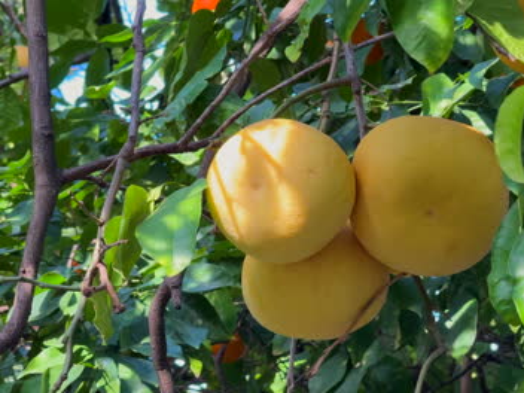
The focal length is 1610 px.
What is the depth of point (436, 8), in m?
1.33
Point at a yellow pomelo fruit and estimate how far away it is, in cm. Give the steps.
Pixel: (427, 195)
Edges: (405, 116), (450, 273)
Apparent size = √((450 − 405)² + (273 − 116)²) = 163 px
Physical size ≈ 14.8 cm
Distance from the camera = focal length × physical size ÷ apparent size = 1610 × 14.8 ÷ 163 = 146.2 cm
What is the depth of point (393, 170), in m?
1.46
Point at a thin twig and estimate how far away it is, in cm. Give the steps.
Pixel: (216, 133)
Edges: (61, 180), (392, 34)
Apparent size = √((392 − 61)² + (180 − 34)²) = 362 px
Physical size ≈ 36.5 cm
Distance from the camera = focal length × physical size ÷ apparent size = 1610 × 36.5 ÷ 362 = 162.3 cm
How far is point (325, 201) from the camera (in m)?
1.44
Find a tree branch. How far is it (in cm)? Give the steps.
Pixel: (356, 88)
Edges: (347, 42), (363, 136)
Apparent size = √((363 − 347)² + (136 − 42)²) = 95 px
Physical size ≈ 9.2 cm
Distance from the camera = focal length × physical size ÷ apparent size = 1610 × 9.2 ÷ 95 = 155.9 cm
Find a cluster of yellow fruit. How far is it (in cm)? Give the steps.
Pixel: (350, 215)
Edges: (228, 238), (502, 185)
Apparent size = √((502 − 228)² + (238 − 185)²) = 279 px
Physical size ≈ 25.4 cm
Distance from the camera = focal length × physical size ÷ apparent size = 1610 × 25.4 ÷ 279 = 146.6 cm
